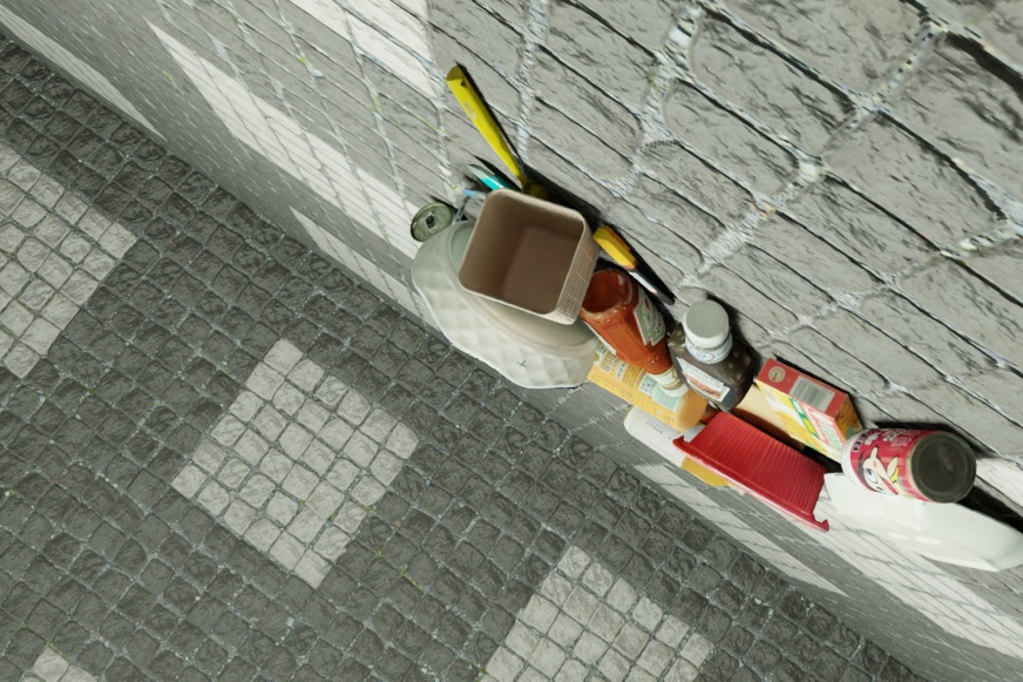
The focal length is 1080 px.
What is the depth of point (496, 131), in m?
0.83
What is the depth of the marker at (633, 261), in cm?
91.9
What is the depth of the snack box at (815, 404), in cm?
95.7
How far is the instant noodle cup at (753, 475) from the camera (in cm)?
118.9
